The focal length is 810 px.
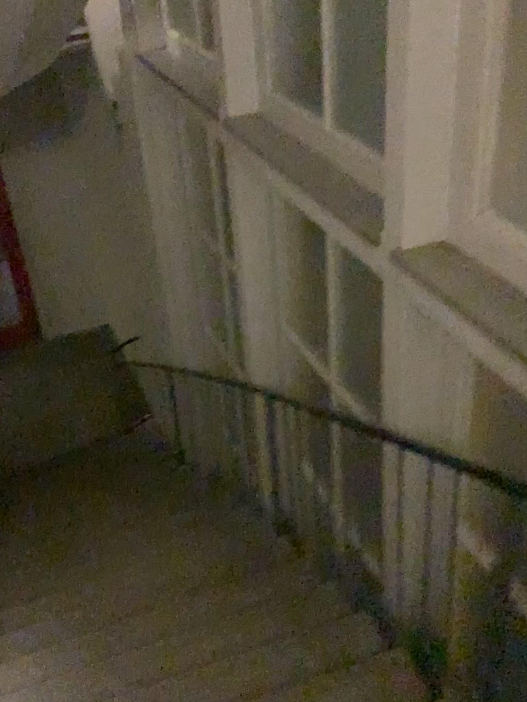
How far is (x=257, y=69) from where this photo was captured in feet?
12.5

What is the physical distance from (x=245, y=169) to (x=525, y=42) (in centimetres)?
219

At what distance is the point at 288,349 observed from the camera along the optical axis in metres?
4.42

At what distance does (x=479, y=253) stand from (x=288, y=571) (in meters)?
1.92

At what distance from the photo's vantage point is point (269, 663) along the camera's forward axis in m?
2.96

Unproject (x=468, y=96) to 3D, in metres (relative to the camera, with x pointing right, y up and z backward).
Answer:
(0.59, 0.74, -2.32)

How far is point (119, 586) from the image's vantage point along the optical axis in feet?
13.2

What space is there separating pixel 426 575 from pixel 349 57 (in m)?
2.03

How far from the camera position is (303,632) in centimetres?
312

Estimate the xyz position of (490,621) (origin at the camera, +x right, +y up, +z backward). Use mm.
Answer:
(621, -736, -2232)

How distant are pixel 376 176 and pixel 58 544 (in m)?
3.06

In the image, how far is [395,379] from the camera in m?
3.00

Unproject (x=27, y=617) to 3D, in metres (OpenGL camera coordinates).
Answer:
(-1.10, -1.24, -3.87)

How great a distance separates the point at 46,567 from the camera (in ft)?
14.9

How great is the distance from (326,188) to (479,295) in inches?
41.9

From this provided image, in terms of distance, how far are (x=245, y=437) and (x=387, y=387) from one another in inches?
73.9

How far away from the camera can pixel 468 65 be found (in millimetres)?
2277

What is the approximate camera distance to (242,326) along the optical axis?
4.63m
